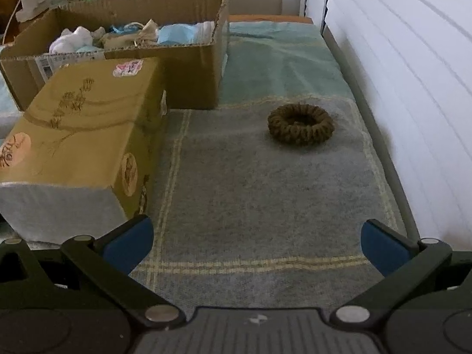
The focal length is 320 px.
The brown scrunchie is approximately 1.9 in in width.
distance from the cardboard box at (193,67) to the brown scrunchie at (296,124) is roughly 3.6 in
